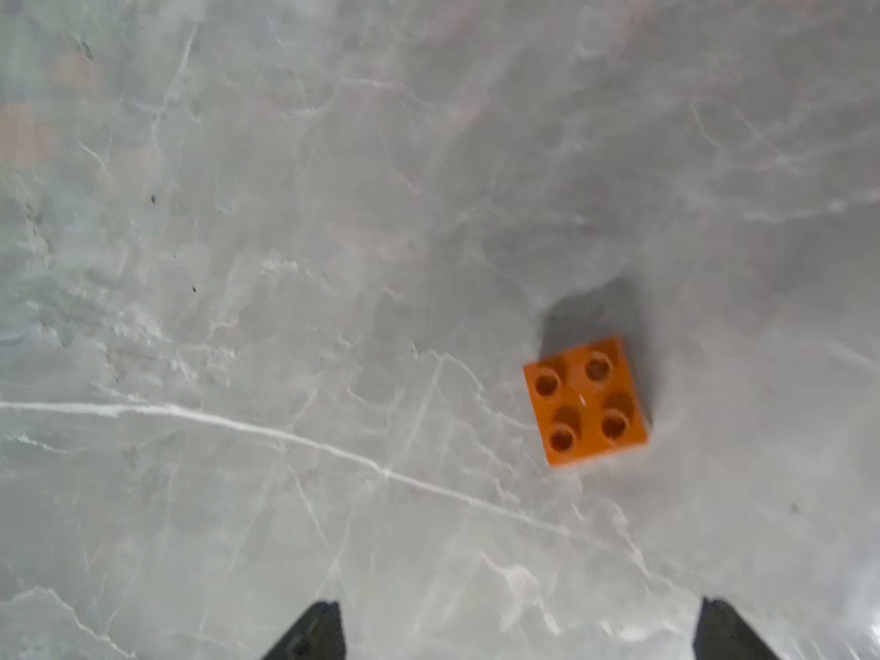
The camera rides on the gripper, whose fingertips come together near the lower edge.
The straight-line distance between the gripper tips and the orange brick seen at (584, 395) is 7cm.
